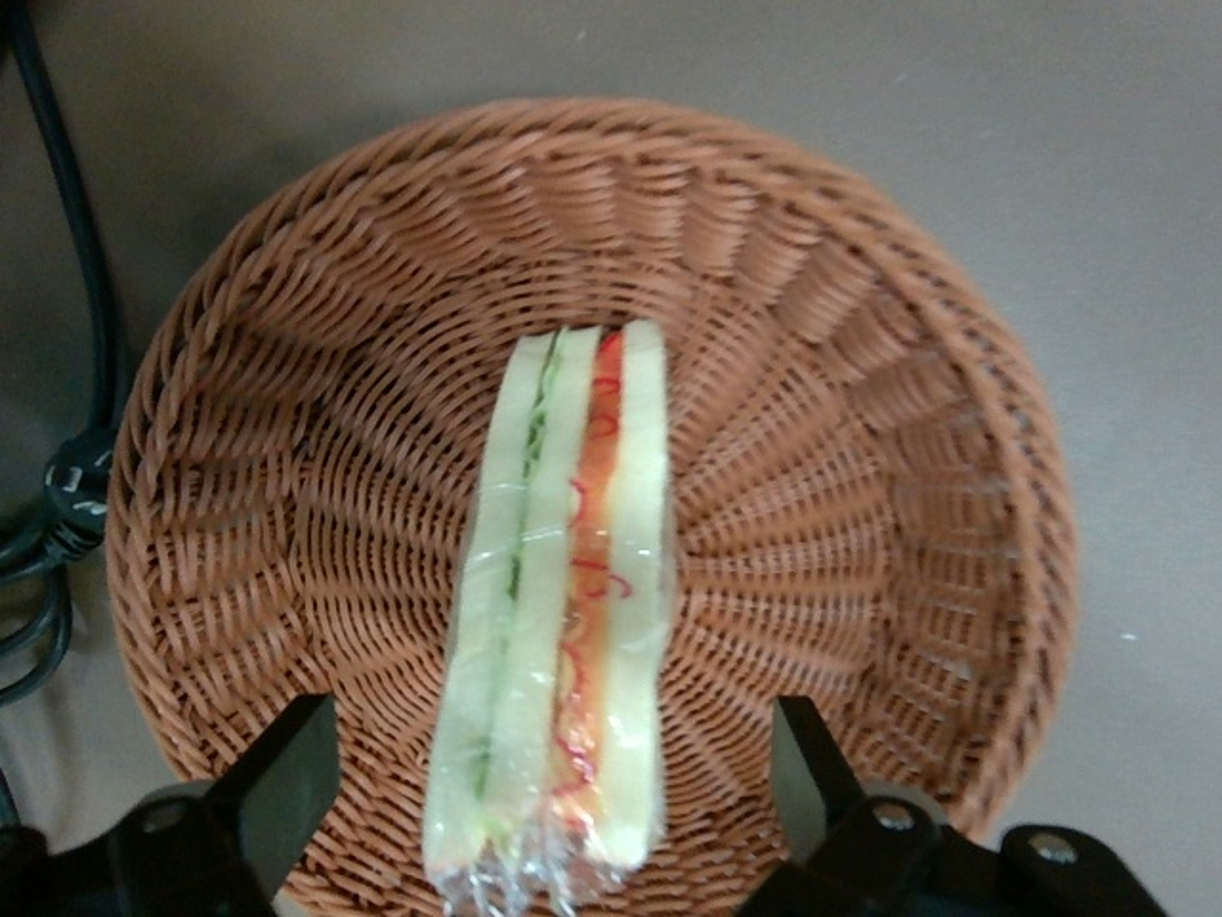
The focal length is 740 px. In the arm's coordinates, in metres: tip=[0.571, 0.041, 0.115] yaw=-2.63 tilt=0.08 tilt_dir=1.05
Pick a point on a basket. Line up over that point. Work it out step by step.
Basket: at (871, 505)
Going straight down, the gripper lands at: (561, 703)
Error right in the picture ≈ 0.093 m
Error up in the picture ≈ 0.019 m
Picture right, in the arm's axes = (cos(yaw), sin(yaw)) = (cos(-2.63), sin(-2.63)) = (-0.872, -0.490)
Picture up, in the arm's axes = (-sin(yaw), cos(yaw)) = (0.490, -0.872)
Move = error right × picture right + error up × picture up = 0.093 × (-0.872, -0.490) + 0.019 × (0.490, -0.872) = (-0.072, -0.062) m
Target = tip + move = (0.571, 0.041) + (-0.072, -0.062) = (0.499, -0.021) m
Distance to move = √((-0.072)² + (-0.062)²) = 0.095 m
Lined up to begin with (within 0.02 m)? 0.095 ≥ 0.02, so no
